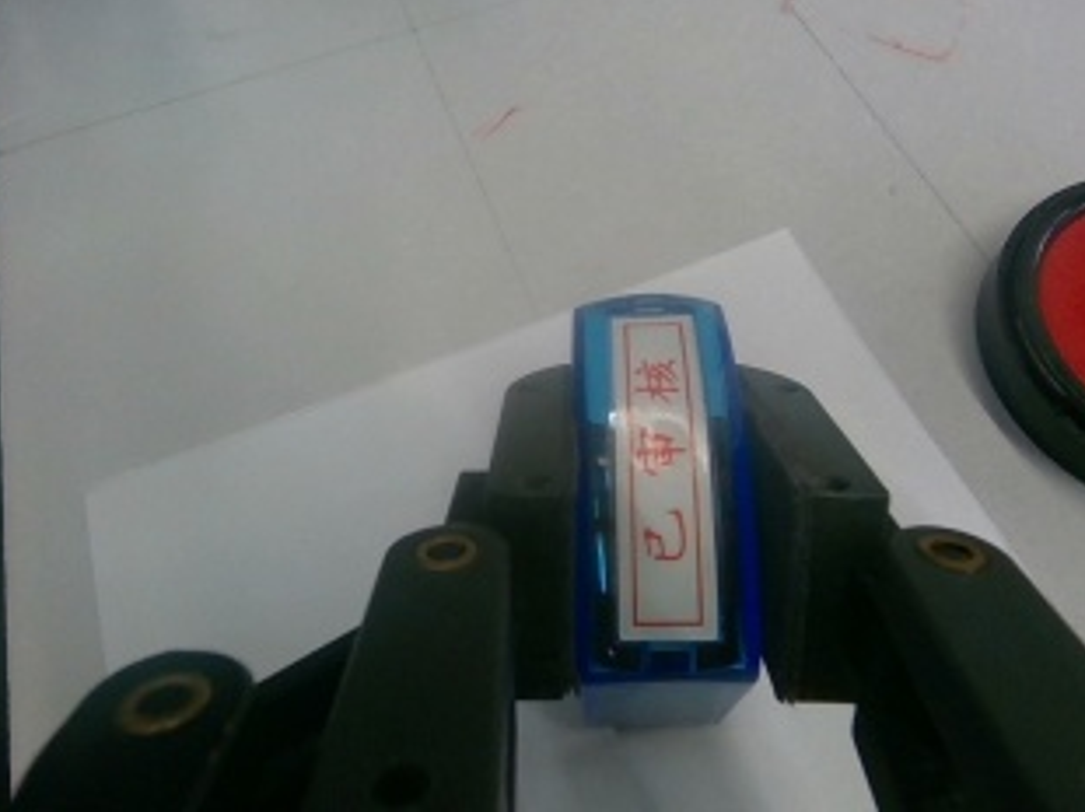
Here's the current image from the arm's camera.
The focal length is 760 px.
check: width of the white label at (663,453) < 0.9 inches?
Yes

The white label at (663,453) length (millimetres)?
38 millimetres

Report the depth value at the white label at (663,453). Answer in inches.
3.4 inches

